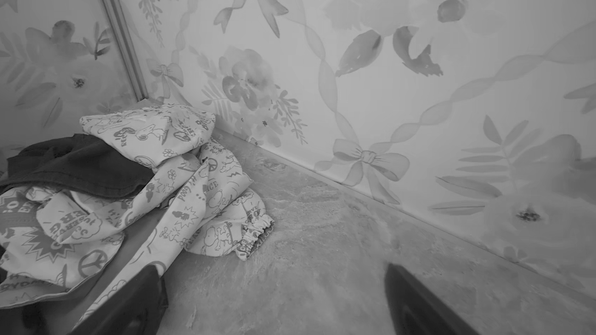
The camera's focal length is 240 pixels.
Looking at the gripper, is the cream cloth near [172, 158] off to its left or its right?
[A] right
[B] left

[B] left

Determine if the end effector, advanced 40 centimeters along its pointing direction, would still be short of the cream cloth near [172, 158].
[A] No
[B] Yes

[A] No

